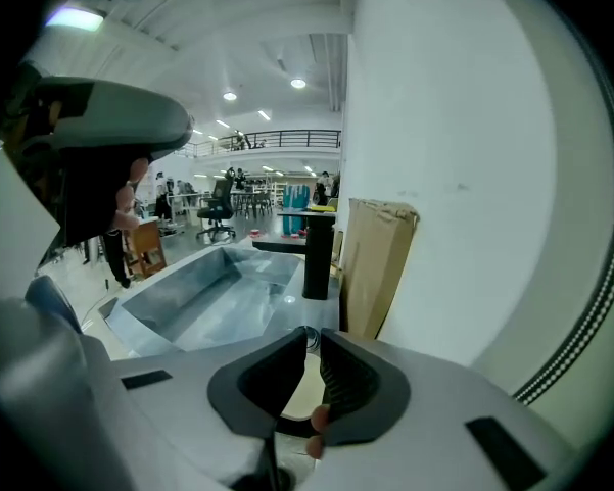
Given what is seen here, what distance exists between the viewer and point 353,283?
0.959 ft

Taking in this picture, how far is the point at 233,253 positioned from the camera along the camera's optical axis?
0.593 meters

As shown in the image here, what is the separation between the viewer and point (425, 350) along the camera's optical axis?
0.071m

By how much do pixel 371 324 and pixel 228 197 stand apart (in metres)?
2.823

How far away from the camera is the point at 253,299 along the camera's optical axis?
0.490 m

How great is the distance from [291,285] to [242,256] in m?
0.316

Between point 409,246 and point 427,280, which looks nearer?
point 427,280

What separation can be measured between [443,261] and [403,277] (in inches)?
2.05

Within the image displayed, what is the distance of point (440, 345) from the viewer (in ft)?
0.195

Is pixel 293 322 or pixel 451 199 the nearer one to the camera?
pixel 451 199

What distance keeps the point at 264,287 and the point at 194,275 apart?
252 mm

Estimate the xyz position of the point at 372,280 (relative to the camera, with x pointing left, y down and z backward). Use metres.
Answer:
(-0.077, 0.041, -0.169)

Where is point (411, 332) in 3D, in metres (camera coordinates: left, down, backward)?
(-0.079, 0.066, -0.093)

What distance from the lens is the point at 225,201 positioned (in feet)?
7.771

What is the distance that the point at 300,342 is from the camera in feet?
0.290

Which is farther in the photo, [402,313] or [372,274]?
[372,274]

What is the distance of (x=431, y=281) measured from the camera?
3.30 inches

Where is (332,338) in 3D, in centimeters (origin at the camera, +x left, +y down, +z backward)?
(-1.5, 5.6, -8.3)

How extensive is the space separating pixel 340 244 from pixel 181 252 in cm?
230.3

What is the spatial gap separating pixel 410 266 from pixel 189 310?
21.97 inches

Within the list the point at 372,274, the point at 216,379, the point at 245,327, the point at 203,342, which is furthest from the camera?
the point at 245,327

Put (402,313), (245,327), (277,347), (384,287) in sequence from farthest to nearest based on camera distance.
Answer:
(245,327)
(384,287)
(402,313)
(277,347)

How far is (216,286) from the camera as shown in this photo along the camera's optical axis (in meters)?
0.525
